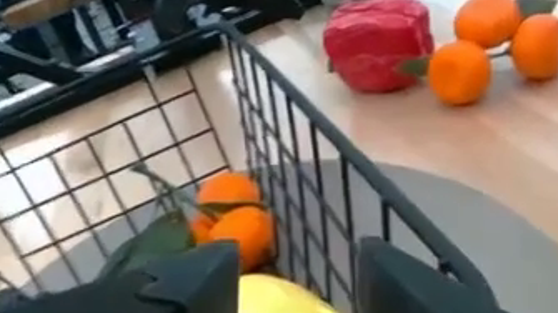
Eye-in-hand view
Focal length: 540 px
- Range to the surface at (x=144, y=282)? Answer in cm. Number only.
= 7.0
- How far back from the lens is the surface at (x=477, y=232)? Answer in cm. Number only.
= 27.9
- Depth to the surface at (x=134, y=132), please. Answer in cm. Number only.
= 56.2
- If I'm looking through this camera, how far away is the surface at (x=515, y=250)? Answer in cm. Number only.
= 26.0
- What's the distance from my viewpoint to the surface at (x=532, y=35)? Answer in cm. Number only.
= 37.9
